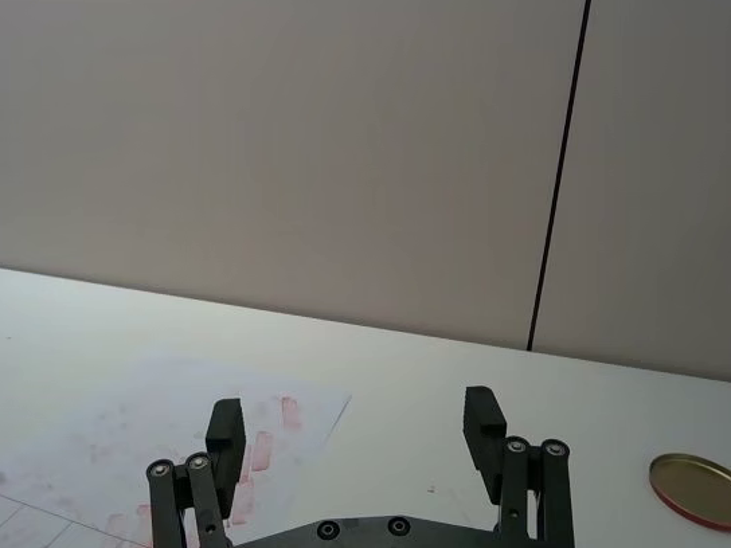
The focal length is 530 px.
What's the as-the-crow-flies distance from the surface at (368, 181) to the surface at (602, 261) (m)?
0.226 m

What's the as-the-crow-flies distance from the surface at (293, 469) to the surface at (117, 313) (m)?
0.309 m

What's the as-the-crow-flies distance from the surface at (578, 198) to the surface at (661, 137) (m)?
0.077 m

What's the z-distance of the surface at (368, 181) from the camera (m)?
0.513 m

